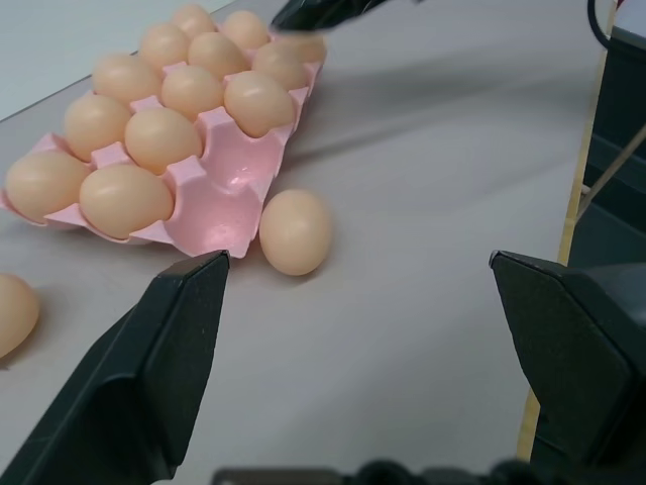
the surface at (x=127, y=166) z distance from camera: 198 mm.
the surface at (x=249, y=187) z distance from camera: 210 mm.
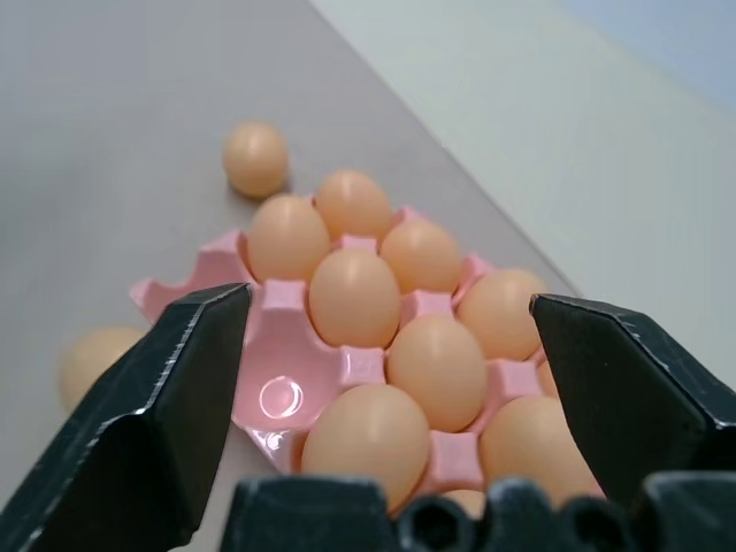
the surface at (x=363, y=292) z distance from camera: 184 mm.
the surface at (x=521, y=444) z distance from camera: 153 mm.
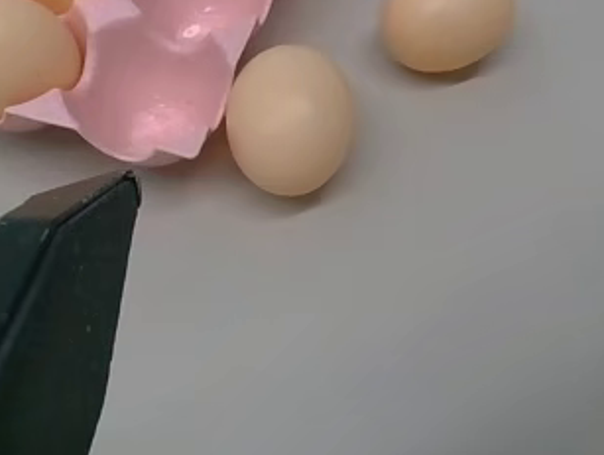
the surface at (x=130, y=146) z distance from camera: 226 mm.
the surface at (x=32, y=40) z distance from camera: 219 mm.
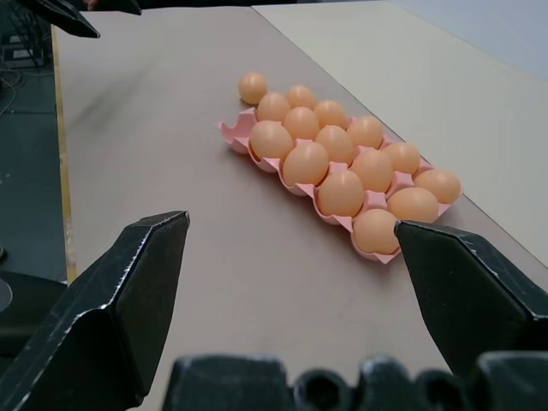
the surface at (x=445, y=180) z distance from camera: 304 mm.
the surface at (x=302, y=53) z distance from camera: 588 mm.
